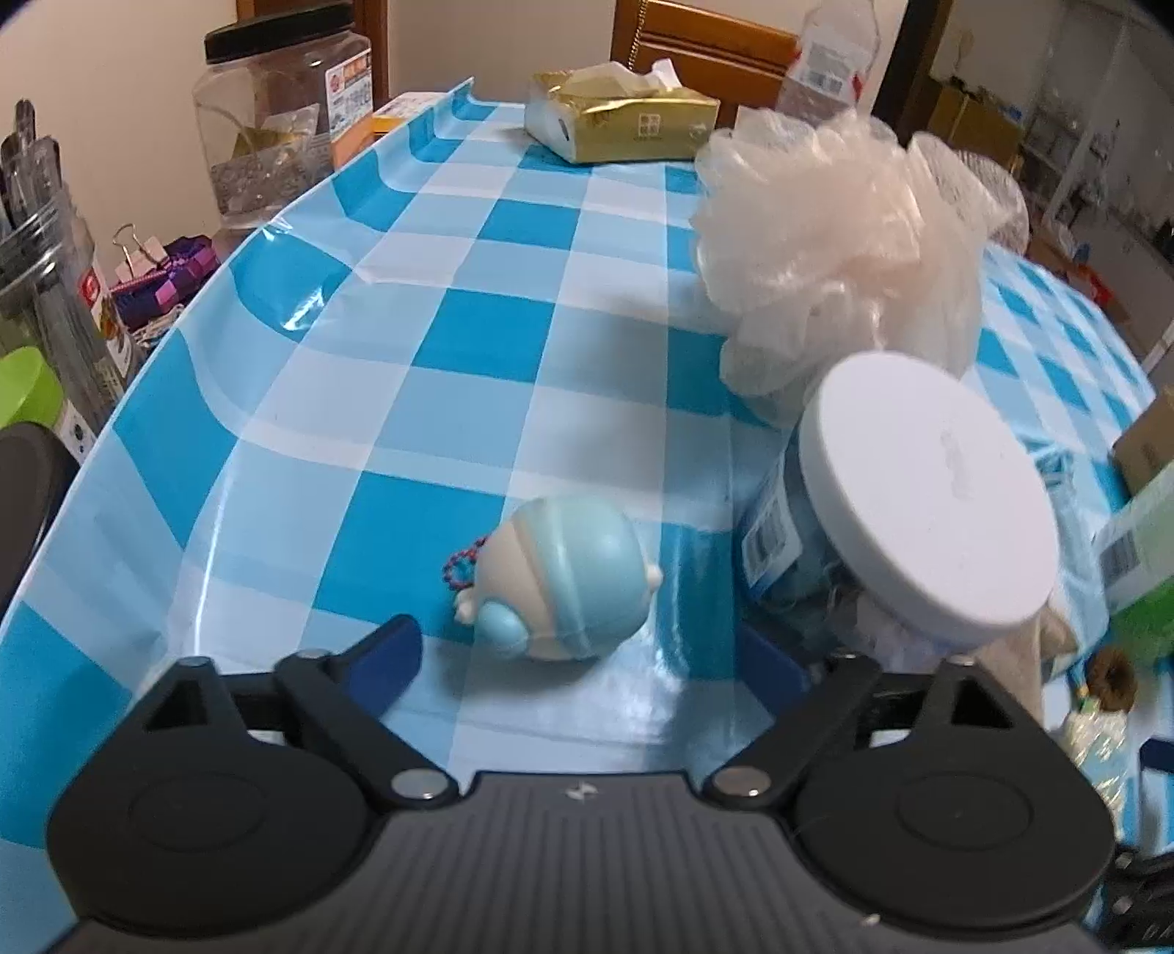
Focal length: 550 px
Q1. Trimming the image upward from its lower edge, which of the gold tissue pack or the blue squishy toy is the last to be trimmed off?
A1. the gold tissue pack

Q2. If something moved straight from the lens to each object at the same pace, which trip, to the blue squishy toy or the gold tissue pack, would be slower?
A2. the gold tissue pack

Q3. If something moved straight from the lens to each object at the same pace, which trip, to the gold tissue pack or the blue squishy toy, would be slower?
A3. the gold tissue pack

